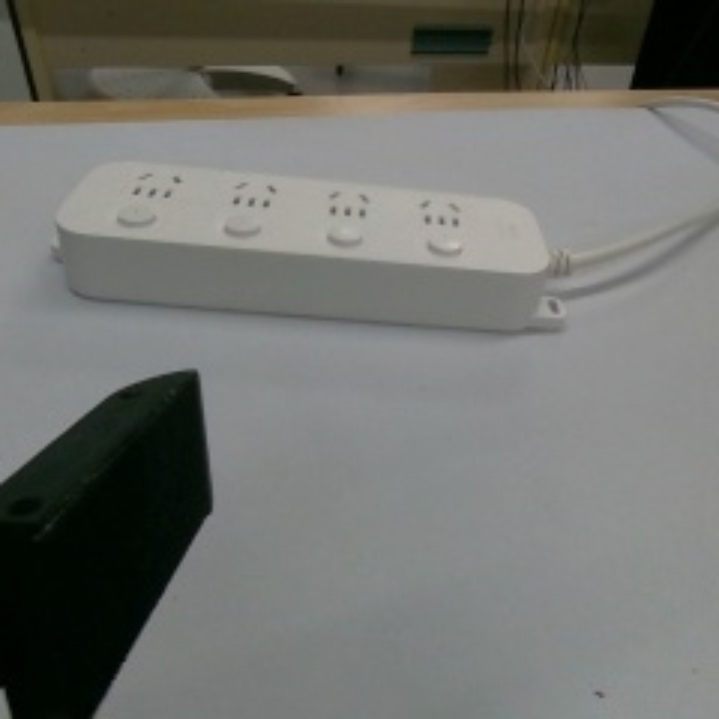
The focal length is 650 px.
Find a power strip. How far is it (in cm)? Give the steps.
Position in the image: (181, 235)
Endpoints: (57, 225), (546, 267)
Span in pixels = √((546 - 57)² + (267 - 225)²) = 491 px
Actual span ≈ 19.4 cm
Depth = focal length × actual span / span in pixels = 650 × 19.4 / 491 = 25.7 cm
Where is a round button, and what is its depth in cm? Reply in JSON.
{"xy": [136, 217], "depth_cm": 25.7}
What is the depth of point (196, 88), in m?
1.800
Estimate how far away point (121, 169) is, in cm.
29.1
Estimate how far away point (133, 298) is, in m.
0.265
